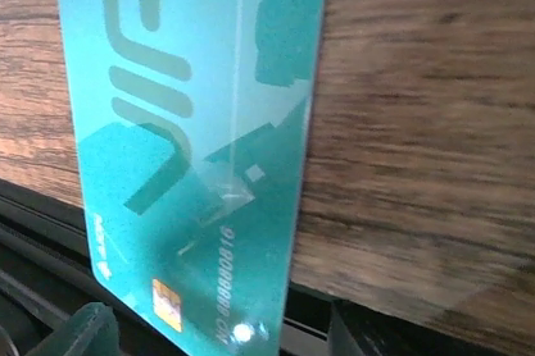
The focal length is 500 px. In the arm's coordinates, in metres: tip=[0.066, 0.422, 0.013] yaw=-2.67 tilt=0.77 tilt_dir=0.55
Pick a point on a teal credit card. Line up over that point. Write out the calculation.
Teal credit card: at (191, 3)
Going straight down, the gripper lands at: (225, 336)
Gap right in the image ~ -0.005 m
Gap up in the image ~ 0.061 m
Image right, in the arm's axes = (cos(yaw), sin(yaw)) = (cos(-2.67), sin(-2.67)) = (-0.891, -0.454)
Image up, in the arm's axes = (-sin(yaw), cos(yaw)) = (0.454, -0.891)
Move = gap right * image right + gap up * image up = -0.005 * (-0.891, -0.454) + 0.061 * (0.454, -0.891) = (0.032, -0.052) m
Goal = tip + move = (0.066, 0.422) + (0.032, -0.052) = (0.098, 0.370) m
Distance to move = sqrt(0.032**2 + (-0.052)**2) = 0.061 m
Lined up already (within 0.02 m)? 0.061 >= 0.02, so no
